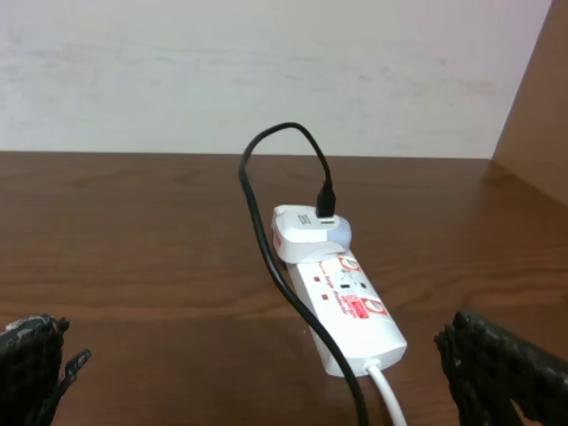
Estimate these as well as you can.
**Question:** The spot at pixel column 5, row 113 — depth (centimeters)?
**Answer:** 51.1 centimeters

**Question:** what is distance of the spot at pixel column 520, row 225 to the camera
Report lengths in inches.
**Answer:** 21.1 inches

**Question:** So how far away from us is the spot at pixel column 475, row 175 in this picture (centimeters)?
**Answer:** 66.4 centimeters

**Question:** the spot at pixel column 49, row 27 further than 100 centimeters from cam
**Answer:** no

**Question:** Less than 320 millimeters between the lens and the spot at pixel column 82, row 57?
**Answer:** no

